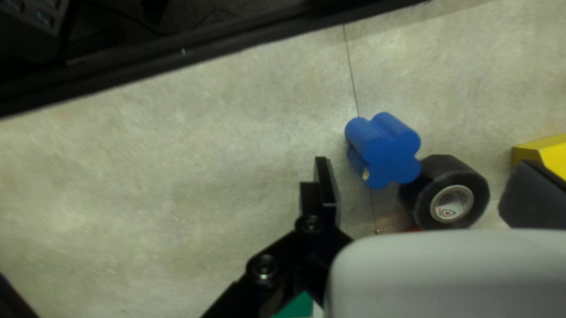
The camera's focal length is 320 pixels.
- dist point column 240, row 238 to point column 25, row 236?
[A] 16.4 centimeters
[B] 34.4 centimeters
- A
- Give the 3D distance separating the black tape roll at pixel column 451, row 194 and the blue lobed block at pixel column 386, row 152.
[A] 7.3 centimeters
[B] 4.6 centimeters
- A
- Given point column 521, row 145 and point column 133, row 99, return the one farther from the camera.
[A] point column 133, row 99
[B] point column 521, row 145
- B
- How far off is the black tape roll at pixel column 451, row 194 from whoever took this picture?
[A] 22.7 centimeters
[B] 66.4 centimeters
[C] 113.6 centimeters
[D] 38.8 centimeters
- A
